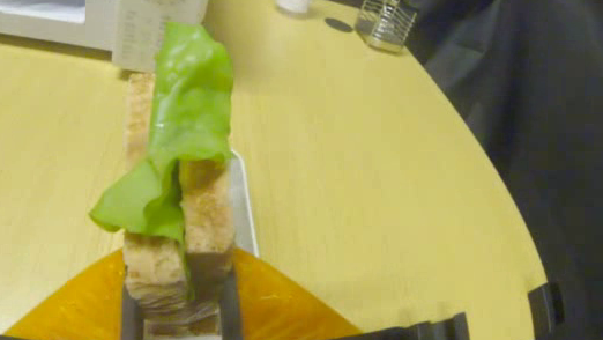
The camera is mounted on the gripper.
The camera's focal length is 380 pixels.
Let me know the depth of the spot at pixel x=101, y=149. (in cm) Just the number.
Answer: 26
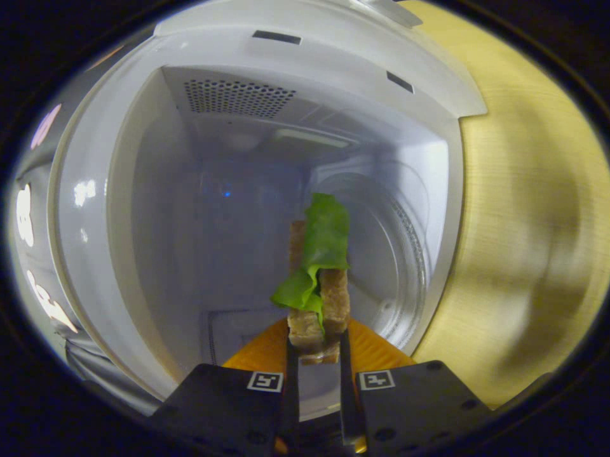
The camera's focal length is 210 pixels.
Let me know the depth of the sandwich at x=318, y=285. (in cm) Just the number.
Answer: 11
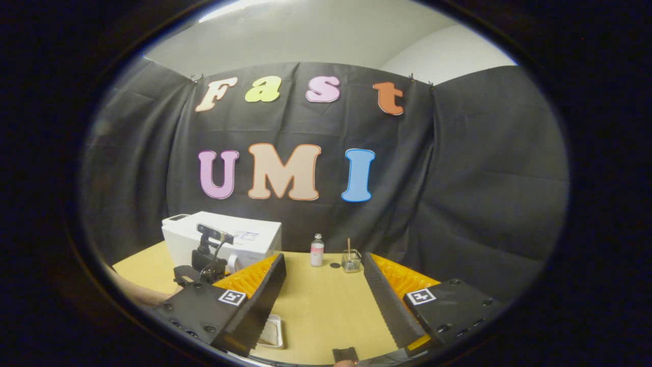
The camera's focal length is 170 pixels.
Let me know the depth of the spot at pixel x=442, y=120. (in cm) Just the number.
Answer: 69
